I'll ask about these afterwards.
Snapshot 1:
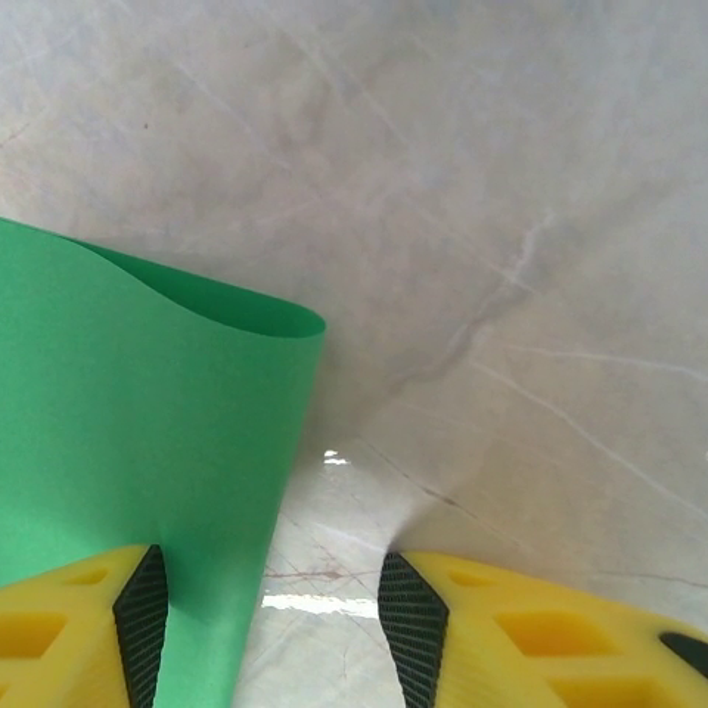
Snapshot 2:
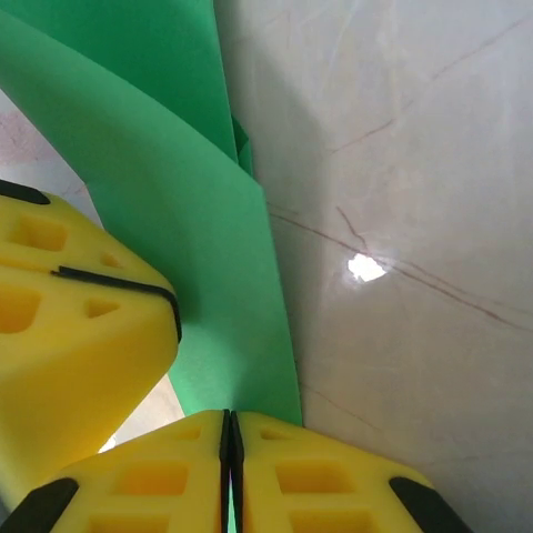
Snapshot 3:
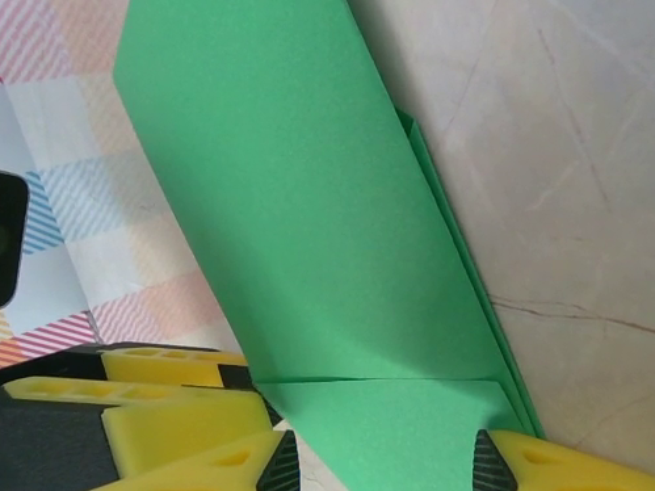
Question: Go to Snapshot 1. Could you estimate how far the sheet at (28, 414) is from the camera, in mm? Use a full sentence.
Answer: Looking through the camera, the sheet at (28, 414) is about 94 millimetres away.

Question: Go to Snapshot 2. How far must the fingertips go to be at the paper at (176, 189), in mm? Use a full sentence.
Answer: The Euclidean distance from the gripper fingertips to the paper at (176, 189) is 53 millimetres.

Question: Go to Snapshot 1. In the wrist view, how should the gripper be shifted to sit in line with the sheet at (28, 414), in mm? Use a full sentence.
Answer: In its own frame, the gripper should go toward the sheet at (28, 414) by 41 millimetres left and 22 millimetres up.

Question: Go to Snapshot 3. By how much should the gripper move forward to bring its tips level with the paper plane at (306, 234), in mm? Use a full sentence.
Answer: Only counting the approach direction, the paper plane at (306, 234) is forward of the fingertip plane by 37 millimetres.

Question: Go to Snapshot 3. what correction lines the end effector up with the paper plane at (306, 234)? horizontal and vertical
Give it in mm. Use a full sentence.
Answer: Centering the claw on the paper plane at (306, 234) means moving it 17 millimetres left and 28 millimetres up.

